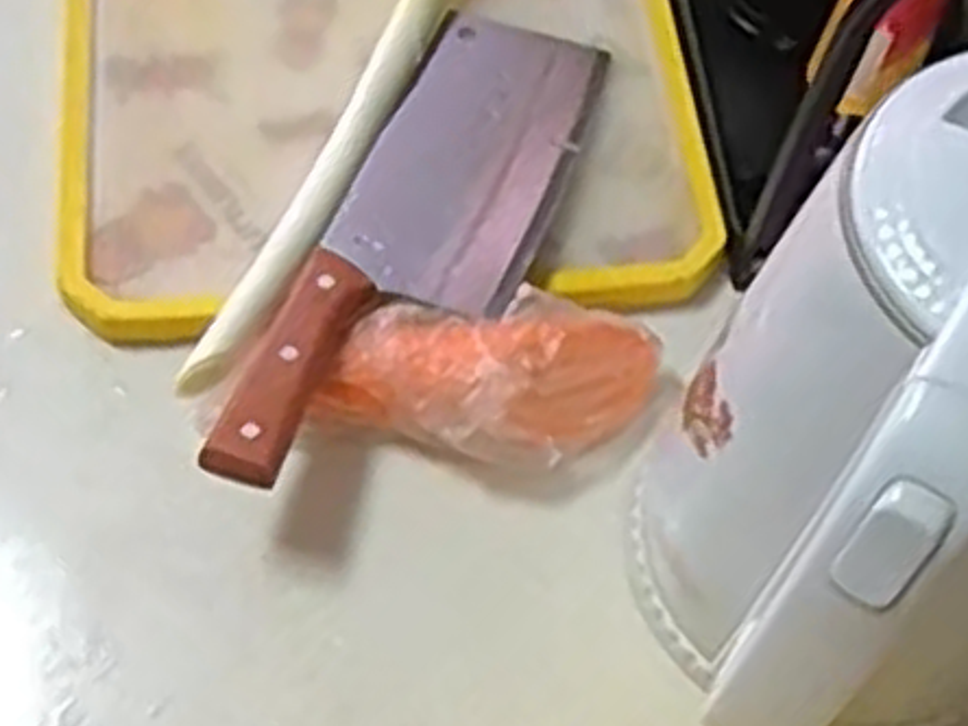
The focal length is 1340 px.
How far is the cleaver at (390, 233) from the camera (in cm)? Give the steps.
Endpoints: (537, 31), (267, 490)
Physical size ≈ 22.7 cm
Apparent size = √((537 − 267)² + (490 − 31)²) = 533 px
Distance from the camera = focal length × physical size ÷ apparent size = 1340 × 22.7 ÷ 533 = 57.1 cm
